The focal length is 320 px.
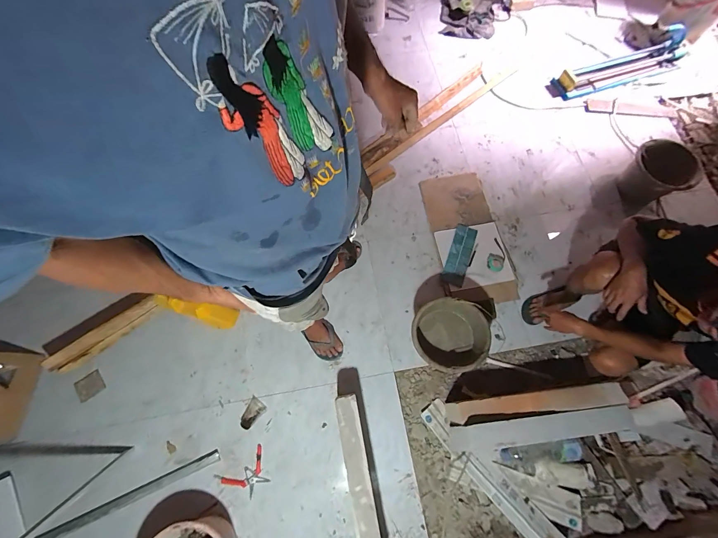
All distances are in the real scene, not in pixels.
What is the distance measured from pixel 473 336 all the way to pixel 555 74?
184.6 cm

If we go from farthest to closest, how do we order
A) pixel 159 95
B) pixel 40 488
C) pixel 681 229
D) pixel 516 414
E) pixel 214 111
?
pixel 40 488 → pixel 516 414 → pixel 681 229 → pixel 214 111 → pixel 159 95

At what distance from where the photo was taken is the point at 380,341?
4.494 feet

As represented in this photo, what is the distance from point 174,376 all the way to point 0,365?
0.674 m

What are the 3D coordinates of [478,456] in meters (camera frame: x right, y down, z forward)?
(0.464, 0.729, 1.230)

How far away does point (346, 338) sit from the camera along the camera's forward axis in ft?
4.485

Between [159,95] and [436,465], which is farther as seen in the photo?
[436,465]

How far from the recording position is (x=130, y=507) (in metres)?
1.217

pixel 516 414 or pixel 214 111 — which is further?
pixel 516 414

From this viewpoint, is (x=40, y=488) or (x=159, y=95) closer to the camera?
(x=159, y=95)

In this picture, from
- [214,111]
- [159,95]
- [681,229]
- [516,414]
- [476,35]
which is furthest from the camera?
[476,35]

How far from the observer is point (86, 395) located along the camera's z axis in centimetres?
127.9

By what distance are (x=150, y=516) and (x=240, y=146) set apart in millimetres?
1592

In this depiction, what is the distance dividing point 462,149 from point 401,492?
1.640m

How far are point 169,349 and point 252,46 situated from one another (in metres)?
1.490

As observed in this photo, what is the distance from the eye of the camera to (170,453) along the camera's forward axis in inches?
47.89

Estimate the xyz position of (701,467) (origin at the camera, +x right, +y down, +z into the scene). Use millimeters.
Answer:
(1459, 847, 1348)

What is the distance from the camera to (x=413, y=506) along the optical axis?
1194 mm

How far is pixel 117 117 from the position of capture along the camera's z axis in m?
0.154

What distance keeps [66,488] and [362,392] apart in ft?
4.122

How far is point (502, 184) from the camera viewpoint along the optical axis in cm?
167.8

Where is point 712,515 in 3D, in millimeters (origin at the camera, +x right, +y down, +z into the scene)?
(1347, 943, 1208)

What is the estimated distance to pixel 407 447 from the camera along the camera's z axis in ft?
4.122
